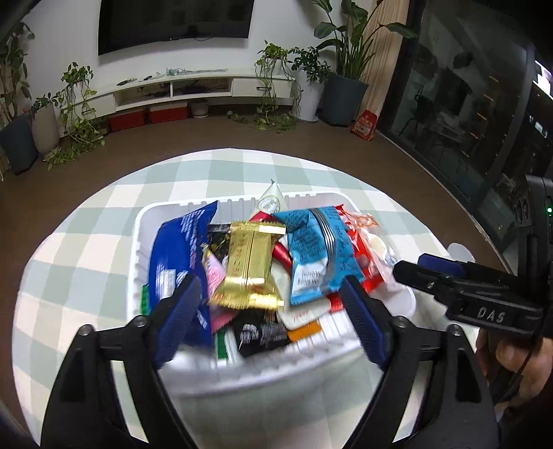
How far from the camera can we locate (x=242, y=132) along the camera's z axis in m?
1.492

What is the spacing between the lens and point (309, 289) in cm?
15.7

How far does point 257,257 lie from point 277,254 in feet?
0.118

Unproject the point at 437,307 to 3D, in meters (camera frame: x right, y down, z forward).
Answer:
(0.224, 0.117, 0.202)

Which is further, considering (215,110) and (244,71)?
(215,110)

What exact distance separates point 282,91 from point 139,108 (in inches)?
47.24

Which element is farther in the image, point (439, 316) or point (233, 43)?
point (233, 43)

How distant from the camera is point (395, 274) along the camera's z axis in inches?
5.69

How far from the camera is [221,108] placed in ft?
5.519

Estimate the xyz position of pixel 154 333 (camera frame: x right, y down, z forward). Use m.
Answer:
(-0.042, 0.041, 0.061)

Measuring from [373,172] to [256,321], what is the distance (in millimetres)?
1531

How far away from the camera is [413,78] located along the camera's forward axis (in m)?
1.570

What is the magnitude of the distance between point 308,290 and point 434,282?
0.318 ft

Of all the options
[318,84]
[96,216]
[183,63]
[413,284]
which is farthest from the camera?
[318,84]

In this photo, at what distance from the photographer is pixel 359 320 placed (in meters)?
0.081

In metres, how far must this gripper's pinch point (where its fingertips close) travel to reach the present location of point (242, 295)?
0.024

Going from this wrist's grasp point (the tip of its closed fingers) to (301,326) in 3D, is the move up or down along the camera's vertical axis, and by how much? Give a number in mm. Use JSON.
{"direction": "down", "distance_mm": 56}

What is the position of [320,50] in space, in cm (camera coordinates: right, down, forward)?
(48.8, -162.7, 152.5)

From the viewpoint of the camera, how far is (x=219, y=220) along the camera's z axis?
0.248 metres

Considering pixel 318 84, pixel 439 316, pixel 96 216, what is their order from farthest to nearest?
pixel 318 84 → pixel 96 216 → pixel 439 316

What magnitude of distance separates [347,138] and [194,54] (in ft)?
5.123

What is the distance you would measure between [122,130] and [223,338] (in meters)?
1.919

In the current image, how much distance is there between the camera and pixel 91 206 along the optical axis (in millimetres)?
237

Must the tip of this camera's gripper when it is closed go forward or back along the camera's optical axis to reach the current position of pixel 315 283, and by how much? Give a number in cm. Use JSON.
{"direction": "forward", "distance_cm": 2.8}

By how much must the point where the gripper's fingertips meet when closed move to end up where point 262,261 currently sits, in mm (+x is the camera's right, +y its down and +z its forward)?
(-5, -5, 23)

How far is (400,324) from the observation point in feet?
0.209

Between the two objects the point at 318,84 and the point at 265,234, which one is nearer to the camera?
the point at 265,234
